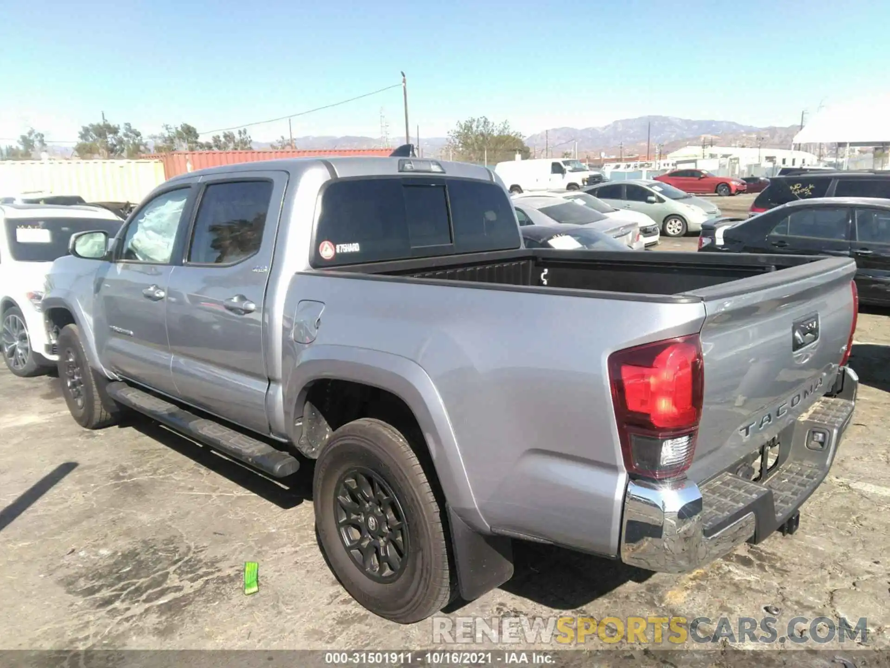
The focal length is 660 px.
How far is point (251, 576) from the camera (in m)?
3.322
